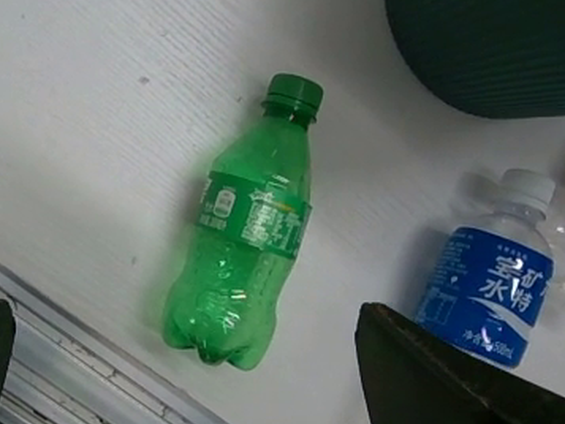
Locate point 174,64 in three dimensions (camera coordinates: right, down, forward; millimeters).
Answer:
(-63, -86, 362)

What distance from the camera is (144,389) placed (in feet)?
1.221

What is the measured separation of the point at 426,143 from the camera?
41.3 cm

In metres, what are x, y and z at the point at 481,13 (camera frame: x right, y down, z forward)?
(0.094, -0.095, 0.316)

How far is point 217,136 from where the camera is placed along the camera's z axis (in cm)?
37.1

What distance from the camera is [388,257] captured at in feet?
1.339

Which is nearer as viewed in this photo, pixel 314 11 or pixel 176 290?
pixel 176 290

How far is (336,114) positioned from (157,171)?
0.116m

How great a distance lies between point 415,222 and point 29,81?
25.1cm

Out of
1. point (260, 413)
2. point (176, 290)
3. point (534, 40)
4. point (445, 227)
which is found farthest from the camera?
point (445, 227)

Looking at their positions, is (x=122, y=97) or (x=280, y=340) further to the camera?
(x=280, y=340)

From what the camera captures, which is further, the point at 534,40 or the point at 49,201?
the point at 49,201

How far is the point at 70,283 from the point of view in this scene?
346 mm

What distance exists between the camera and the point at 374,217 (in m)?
0.404

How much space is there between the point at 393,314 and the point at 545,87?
23.2 centimetres

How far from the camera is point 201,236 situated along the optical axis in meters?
0.328

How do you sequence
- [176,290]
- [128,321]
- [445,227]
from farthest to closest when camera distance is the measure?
[445,227] → [128,321] → [176,290]

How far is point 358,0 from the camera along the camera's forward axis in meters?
0.396

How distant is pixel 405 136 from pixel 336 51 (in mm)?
70

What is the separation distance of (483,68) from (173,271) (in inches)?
8.03

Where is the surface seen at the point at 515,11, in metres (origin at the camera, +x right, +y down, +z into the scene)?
(0.102, -0.089, 0.295)

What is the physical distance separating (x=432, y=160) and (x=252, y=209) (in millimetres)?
151

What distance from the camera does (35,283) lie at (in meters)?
0.340
